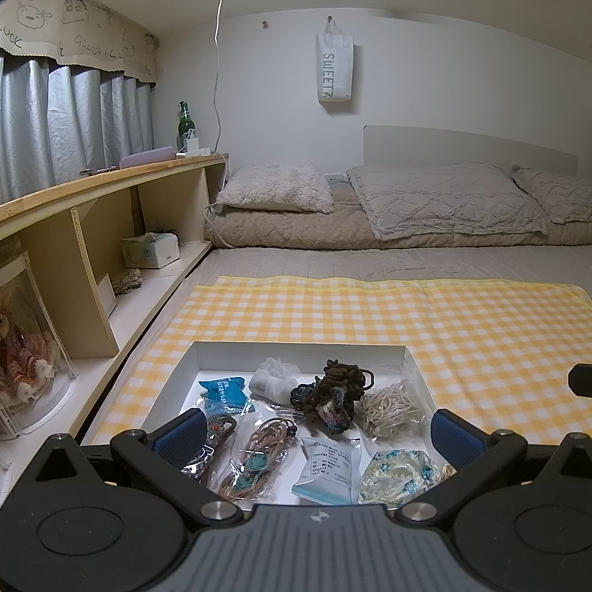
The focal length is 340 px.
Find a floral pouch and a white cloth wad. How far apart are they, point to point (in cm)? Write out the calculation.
Floral pouch: pixel (399, 471), depth ≈ 27.6 cm
White cloth wad: pixel (272, 378), depth ≈ 41.0 cm
Offset in the image plane ≈ 14.3 cm
Depth offset = 41.0 - 27.6 = 13.4 cm
Total distance = √(offset in the image plane² + depth offset²) = √(14.3² + 13.4²) = 19.6 cm
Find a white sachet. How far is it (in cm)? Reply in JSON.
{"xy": [330, 469], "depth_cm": 29.8}
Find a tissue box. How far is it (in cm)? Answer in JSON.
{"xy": [150, 251], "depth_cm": 78.6}
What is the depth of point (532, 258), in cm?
90.1
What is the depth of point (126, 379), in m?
0.445
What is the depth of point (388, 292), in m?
0.726
